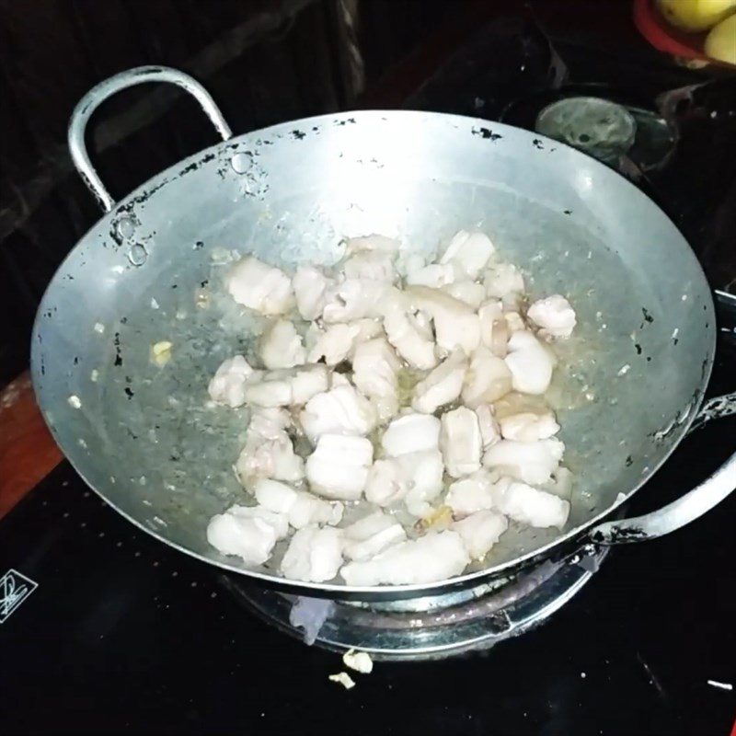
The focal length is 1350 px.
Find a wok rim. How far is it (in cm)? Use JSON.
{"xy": [408, 588], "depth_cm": 61.9}
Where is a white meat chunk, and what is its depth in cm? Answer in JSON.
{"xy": [412, 562], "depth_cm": 67.7}
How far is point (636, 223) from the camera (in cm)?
79.1
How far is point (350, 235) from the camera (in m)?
0.876
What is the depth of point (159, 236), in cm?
81.9
